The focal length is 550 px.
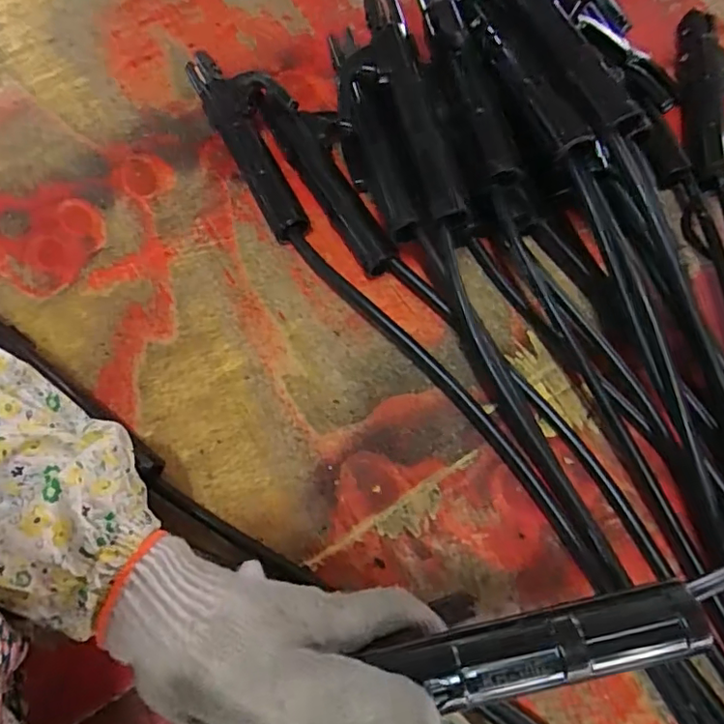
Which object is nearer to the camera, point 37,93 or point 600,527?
point 600,527

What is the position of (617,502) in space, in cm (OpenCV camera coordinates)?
(16.5, 9.0, 37.2)

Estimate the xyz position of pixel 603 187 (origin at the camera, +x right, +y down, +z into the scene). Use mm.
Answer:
(167, -123, 382)

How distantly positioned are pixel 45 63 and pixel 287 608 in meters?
0.50

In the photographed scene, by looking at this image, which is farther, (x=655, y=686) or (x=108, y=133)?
(x=108, y=133)

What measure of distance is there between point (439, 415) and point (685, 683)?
20.2 cm

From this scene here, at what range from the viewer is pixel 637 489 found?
37.7cm

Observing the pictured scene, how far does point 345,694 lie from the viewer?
21.7 centimetres

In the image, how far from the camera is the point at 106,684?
1.036 feet

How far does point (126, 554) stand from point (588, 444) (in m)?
0.29

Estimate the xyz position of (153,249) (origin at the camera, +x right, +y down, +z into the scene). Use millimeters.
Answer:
(-163, -88, 410)

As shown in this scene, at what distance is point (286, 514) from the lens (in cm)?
35.4

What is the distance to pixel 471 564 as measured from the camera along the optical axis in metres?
0.35

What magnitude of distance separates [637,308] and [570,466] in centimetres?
12.6

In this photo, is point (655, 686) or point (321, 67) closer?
point (655, 686)

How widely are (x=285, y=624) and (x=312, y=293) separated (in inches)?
9.33

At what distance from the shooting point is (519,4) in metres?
0.39

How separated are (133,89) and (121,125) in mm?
41

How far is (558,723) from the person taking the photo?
32.8cm

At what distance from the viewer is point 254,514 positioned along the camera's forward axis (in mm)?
353

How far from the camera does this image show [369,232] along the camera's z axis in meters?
0.40

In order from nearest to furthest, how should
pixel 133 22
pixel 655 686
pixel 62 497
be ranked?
pixel 62 497 < pixel 655 686 < pixel 133 22

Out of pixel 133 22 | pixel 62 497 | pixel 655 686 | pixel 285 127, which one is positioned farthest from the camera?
pixel 133 22
